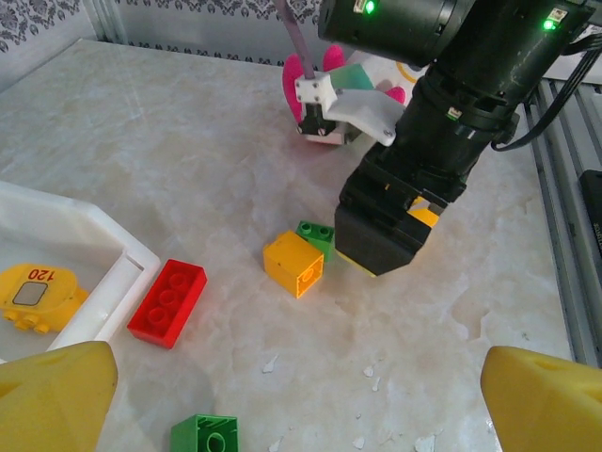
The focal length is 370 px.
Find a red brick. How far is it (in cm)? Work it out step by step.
Pixel: (167, 302)
Opposite edges: (147, 341), (188, 264)
Span in the image = √((188 − 147)² + (341 − 264)²) = 87 px
Physical span ≈ 6.5 cm
Distance = focal length × physical span ÷ span in the image = 370 × 6.5 ÷ 87 = 27.6 cm
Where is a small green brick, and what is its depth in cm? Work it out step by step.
Pixel: (316, 235)
Opposite edges: (311, 244), (329, 226)
Span in the image = √((329 − 311)² + (244 − 226)²) = 25 px
Physical span ≈ 2.1 cm
Distance = focal length × physical span ÷ span in the image = 370 × 2.1 ÷ 25 = 31.1 cm
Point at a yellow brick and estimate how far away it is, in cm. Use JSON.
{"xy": [293, 264], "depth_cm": 29.1}
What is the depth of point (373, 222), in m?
0.245
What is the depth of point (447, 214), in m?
0.366
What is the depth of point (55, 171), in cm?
40.9
